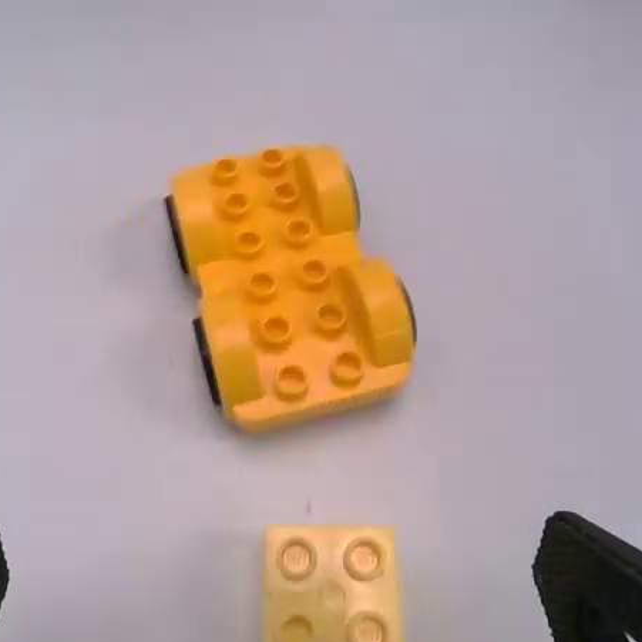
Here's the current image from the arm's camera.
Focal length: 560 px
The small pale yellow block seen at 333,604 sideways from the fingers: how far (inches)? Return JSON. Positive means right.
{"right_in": 0.6}
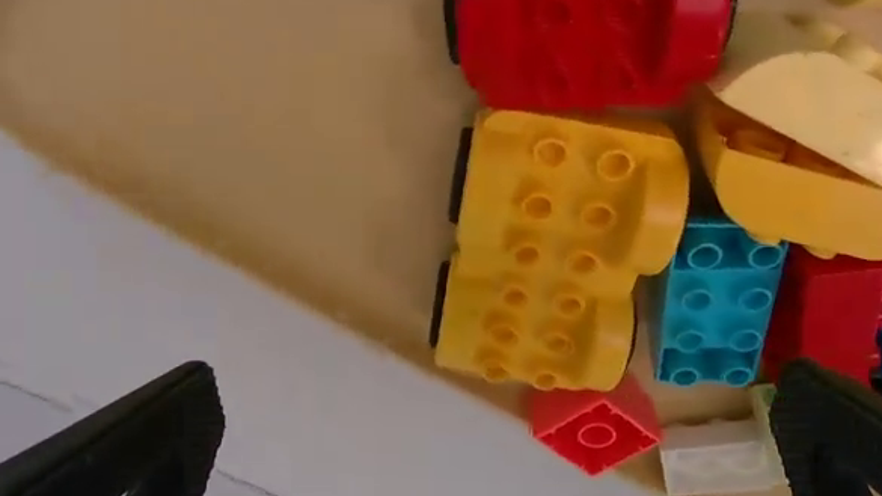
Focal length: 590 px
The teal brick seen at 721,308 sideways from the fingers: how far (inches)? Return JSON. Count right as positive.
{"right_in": 2.6}
